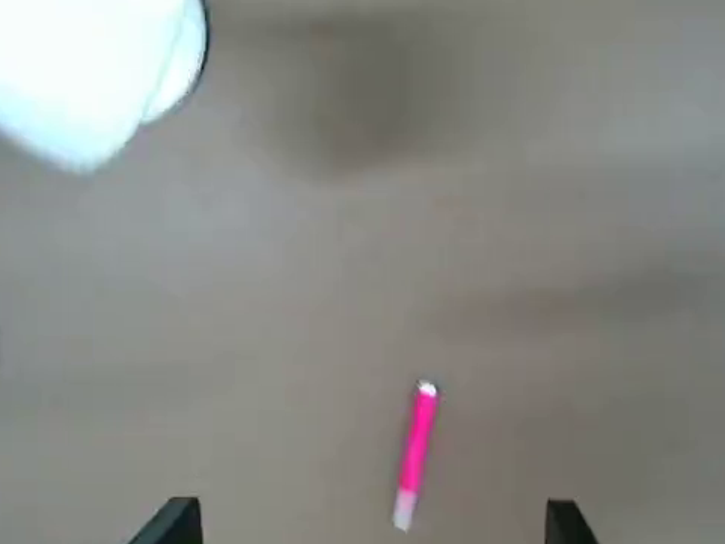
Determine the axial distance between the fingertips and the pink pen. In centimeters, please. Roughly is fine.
Approximately 33 centimetres.
